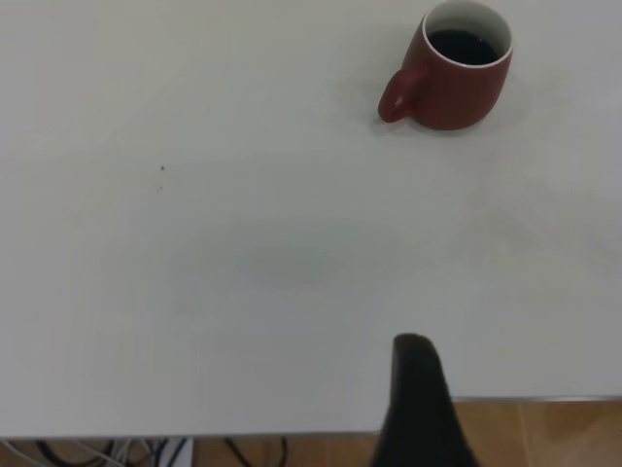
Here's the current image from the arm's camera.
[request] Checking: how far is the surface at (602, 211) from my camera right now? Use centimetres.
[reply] 53.6 cm.
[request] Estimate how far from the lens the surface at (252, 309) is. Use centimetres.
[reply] 48.5 cm.
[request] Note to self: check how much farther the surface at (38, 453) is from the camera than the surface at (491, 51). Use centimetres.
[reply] 67.1 cm.
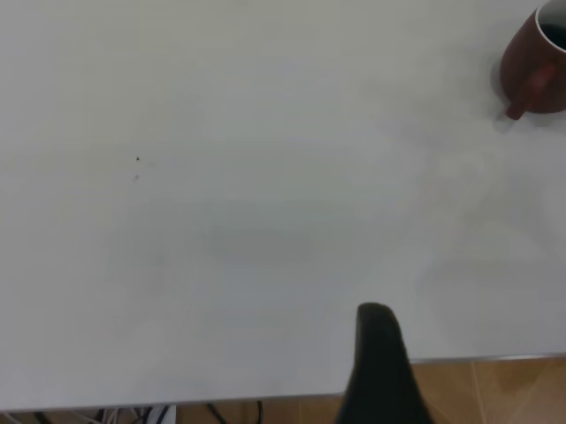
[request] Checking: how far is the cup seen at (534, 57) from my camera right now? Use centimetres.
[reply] 52.5 cm.
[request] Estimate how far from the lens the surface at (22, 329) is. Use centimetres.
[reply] 46.4 cm.
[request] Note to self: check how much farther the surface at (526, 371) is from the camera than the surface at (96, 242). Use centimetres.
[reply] 82.2 cm.
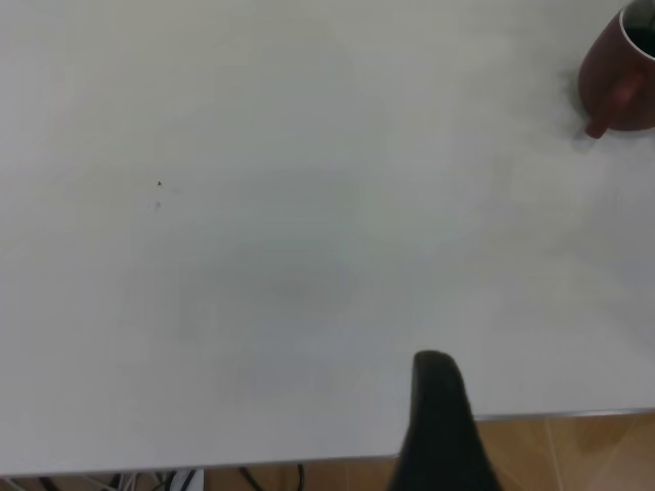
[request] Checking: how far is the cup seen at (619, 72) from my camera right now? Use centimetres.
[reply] 52.6 cm.
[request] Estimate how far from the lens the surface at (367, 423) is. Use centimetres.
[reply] 45.4 cm.
